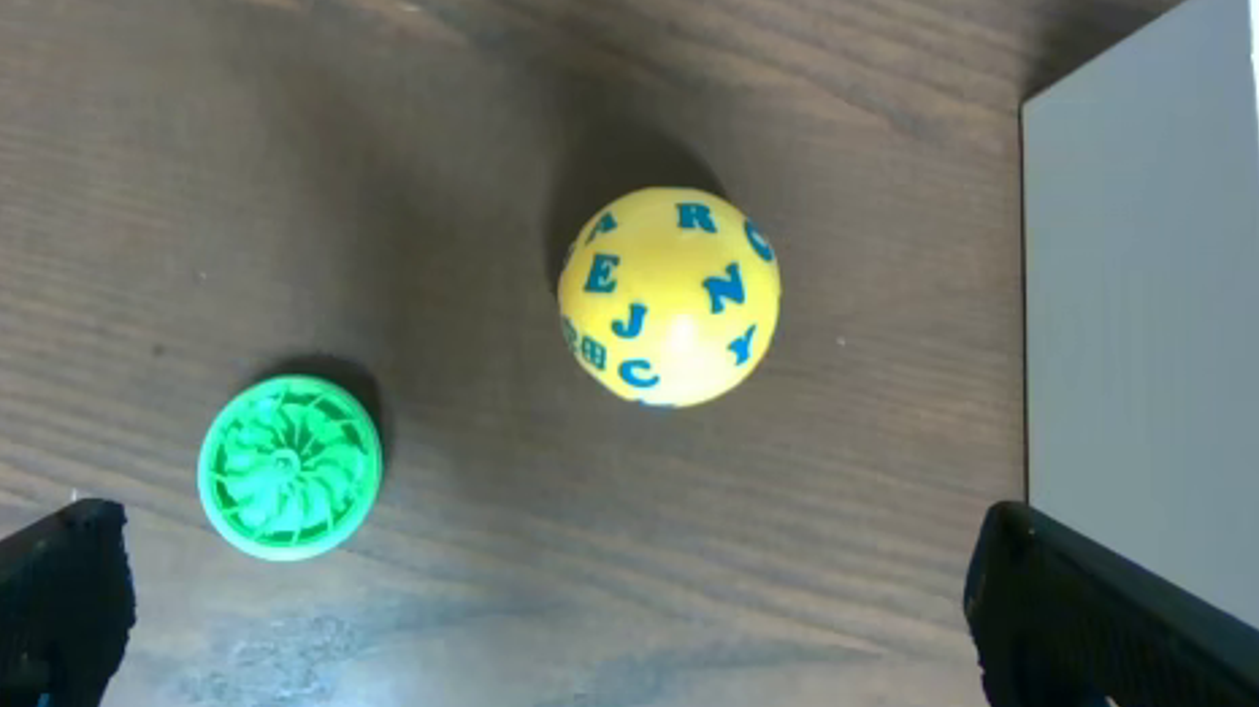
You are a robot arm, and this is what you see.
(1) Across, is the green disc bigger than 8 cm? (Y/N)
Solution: N
